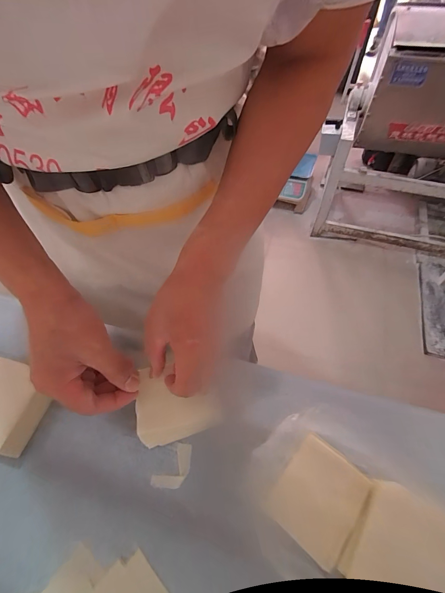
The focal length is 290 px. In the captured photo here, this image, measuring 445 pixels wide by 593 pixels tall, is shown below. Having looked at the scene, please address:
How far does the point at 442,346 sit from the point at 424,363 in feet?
0.45

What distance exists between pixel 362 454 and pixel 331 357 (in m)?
0.99

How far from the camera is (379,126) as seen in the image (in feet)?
3.73

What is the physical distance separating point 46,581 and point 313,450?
29.5 centimetres

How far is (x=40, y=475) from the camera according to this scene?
0.33 metres

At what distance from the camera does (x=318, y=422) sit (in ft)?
1.08

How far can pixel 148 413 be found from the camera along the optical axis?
0.33 meters

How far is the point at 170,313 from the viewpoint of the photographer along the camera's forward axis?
11.60 inches

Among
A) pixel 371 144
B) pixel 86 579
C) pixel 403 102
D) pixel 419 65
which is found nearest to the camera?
pixel 86 579

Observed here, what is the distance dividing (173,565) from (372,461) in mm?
227

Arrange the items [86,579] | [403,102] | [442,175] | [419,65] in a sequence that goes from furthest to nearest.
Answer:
1. [442,175]
2. [403,102]
3. [419,65]
4. [86,579]

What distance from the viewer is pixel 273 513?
11.44 inches

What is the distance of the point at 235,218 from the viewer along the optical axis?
0.974 feet

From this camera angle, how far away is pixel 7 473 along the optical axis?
0.33 m

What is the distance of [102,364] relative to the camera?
0.913ft

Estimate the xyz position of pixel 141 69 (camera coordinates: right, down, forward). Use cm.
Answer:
(-5.8, -16.3, 20.5)

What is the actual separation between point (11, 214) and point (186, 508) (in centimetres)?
35.6

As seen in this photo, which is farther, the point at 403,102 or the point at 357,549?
the point at 403,102

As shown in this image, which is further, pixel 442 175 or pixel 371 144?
pixel 442 175

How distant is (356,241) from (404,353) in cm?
67.1

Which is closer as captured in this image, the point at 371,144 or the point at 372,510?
the point at 372,510

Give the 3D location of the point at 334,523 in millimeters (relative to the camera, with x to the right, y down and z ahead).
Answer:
(113, 229, 290)

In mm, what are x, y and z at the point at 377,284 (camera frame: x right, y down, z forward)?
(795, -63, 1473)
